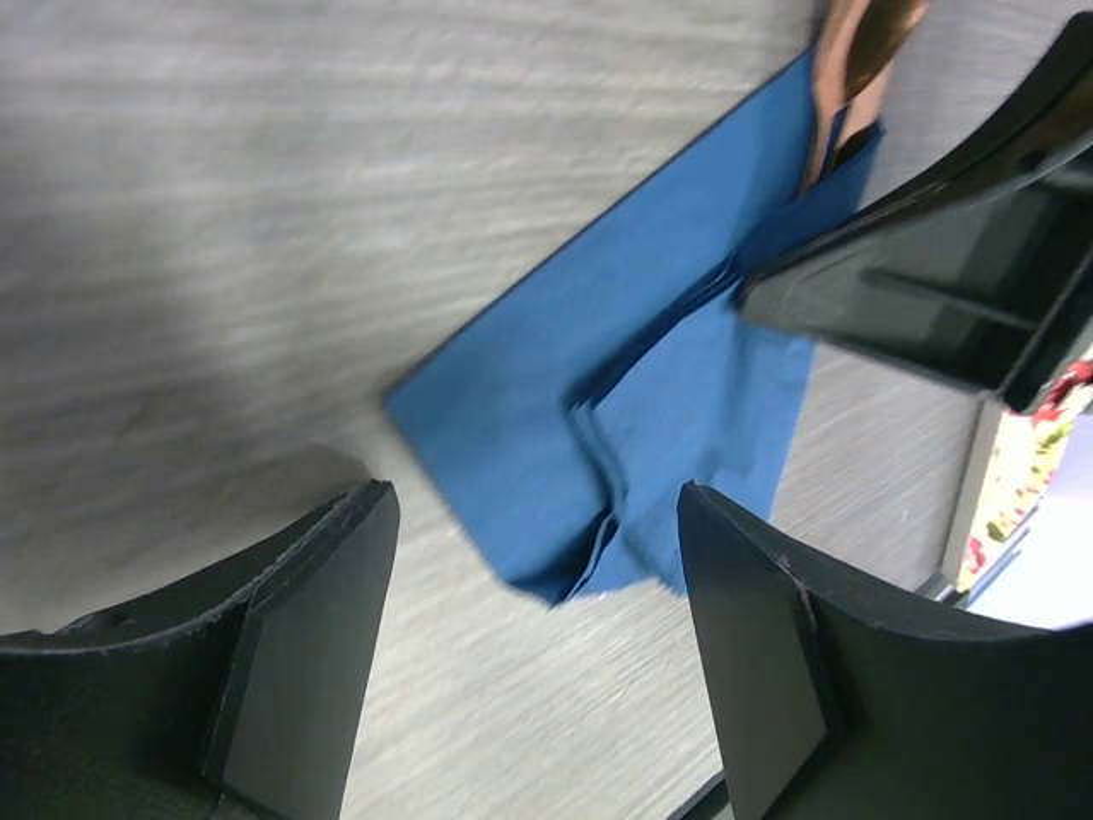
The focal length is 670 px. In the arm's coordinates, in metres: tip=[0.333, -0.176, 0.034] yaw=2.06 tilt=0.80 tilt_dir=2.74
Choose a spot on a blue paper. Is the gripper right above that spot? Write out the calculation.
Blue paper: pixel (612, 383)
Spot straight below the gripper: (471, 456)
Gap right in the image ≈ 0.045 m
Gap up in the image ≈ 0.009 m
Image right, in the arm's axes = (cos(yaw), sin(yaw)) = (cos(2.06), sin(2.06)) = (-0.470, 0.883)
Image up, in the arm's axes = (-sin(yaw), cos(yaw)) = (-0.883, -0.470)
Move = gap right · image right + gap up · image up = 0.045 · (-0.470, 0.883) + 0.009 · (-0.883, -0.470) = (-0.029, 0.036) m
Target = tip + move = (0.333, -0.176) + (-0.029, 0.036) = (0.304, -0.140) m
Length of the move = √((-0.029)² + 0.036²) = 0.046 m
Lined up (within 0.02 m)? 0.046 ≥ 0.02, so no
